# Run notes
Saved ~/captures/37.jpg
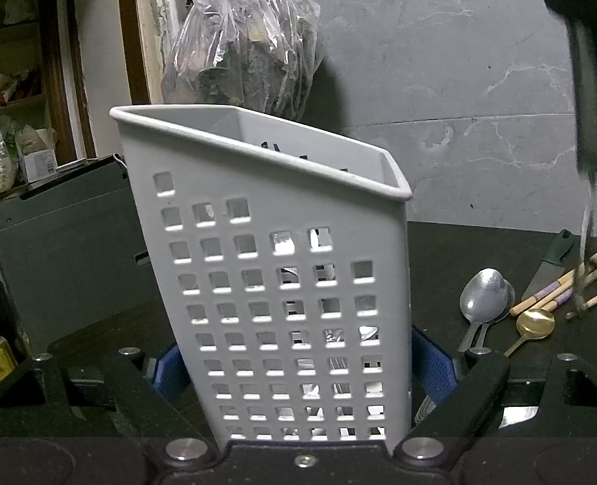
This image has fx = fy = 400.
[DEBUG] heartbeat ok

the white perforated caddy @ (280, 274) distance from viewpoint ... 101 millimetres
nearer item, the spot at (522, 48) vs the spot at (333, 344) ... the spot at (333, 344)
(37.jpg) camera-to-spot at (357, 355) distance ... 107 millimetres
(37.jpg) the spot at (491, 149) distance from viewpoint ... 446 millimetres
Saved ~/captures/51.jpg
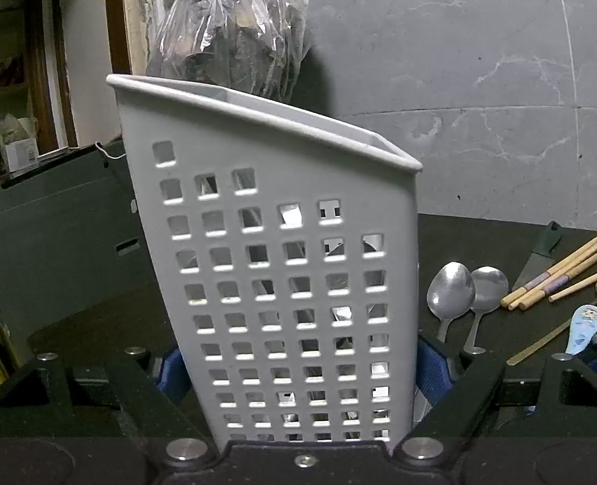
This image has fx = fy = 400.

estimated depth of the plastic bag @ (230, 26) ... 405 millimetres
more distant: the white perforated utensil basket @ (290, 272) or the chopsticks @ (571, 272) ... the chopsticks
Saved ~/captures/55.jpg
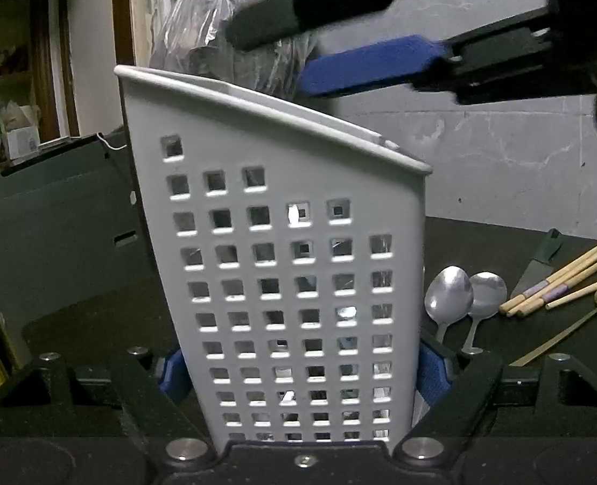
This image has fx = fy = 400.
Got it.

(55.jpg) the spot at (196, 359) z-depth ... 99 millimetres
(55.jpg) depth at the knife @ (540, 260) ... 341 millimetres
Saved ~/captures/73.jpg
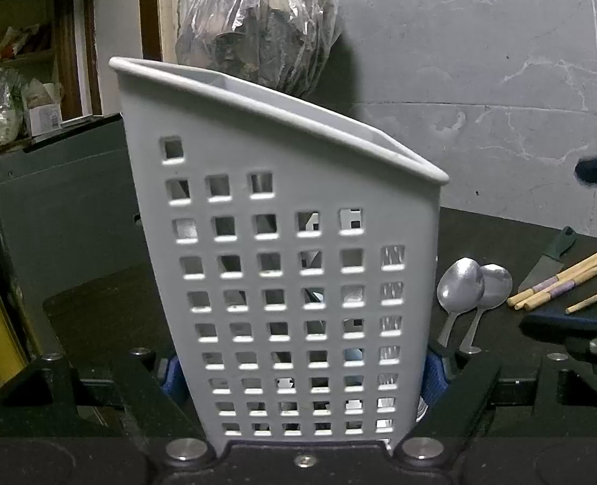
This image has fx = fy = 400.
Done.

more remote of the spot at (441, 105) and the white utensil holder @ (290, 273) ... the spot at (441, 105)
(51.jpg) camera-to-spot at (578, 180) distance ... 377 millimetres
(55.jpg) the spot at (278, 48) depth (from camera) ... 436 millimetres
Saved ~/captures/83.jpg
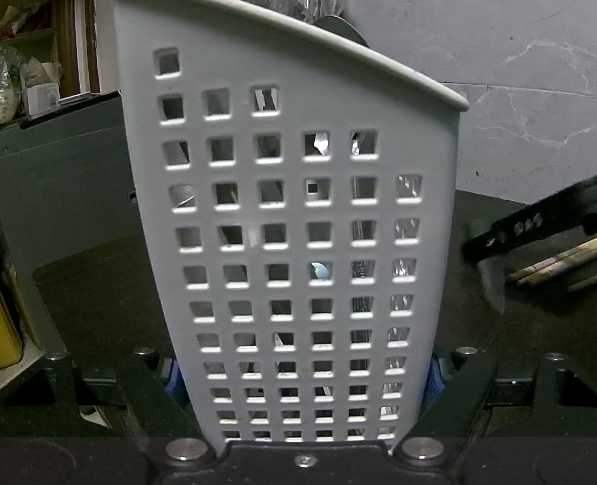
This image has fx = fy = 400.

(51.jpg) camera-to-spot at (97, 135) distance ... 1304 millimetres
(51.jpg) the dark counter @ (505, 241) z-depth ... 394 millimetres
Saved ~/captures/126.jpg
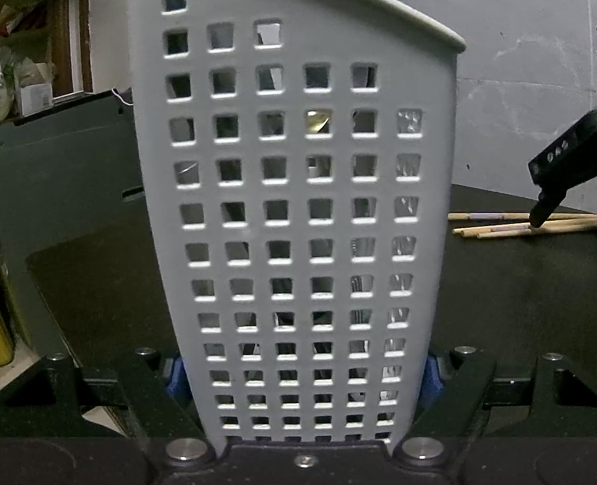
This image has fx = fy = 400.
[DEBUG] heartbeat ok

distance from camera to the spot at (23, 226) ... 818 millimetres
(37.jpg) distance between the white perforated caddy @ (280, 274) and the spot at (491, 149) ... 437 millimetres
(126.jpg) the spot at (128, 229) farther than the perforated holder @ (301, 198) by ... 307 millimetres
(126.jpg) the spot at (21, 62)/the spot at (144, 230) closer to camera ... the spot at (144, 230)
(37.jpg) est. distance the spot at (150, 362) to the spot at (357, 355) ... 59 millimetres
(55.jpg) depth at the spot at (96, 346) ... 291 millimetres
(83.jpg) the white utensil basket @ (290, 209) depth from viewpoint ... 84 millimetres
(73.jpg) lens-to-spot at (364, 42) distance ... 536 millimetres
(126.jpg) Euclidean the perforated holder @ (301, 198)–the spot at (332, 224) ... 9 millimetres
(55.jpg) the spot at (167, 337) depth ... 300 millimetres
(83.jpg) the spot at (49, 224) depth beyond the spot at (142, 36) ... 794 millimetres
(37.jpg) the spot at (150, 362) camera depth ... 109 millimetres
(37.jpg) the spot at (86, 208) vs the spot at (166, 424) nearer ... the spot at (166, 424)
